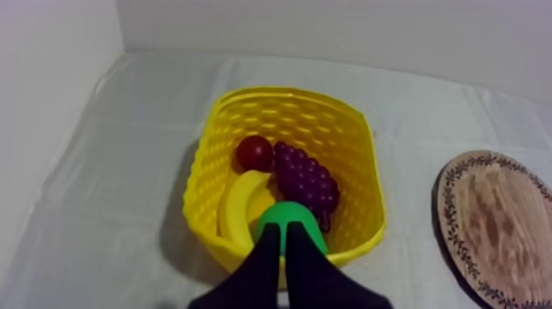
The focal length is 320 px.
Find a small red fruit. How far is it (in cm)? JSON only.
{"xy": [254, 152], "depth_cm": 41.8}
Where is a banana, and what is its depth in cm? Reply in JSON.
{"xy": [236, 205], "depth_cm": 36.8}
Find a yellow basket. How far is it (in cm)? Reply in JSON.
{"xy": [283, 99], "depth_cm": 41.1}
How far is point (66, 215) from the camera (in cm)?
37.4
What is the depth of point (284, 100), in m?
0.412
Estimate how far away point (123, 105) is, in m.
0.532
